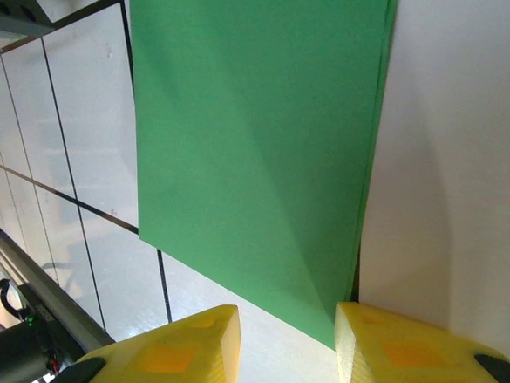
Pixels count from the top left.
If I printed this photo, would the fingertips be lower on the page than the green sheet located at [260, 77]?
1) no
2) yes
2
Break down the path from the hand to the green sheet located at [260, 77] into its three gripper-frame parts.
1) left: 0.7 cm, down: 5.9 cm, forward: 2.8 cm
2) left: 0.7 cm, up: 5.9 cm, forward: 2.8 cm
2
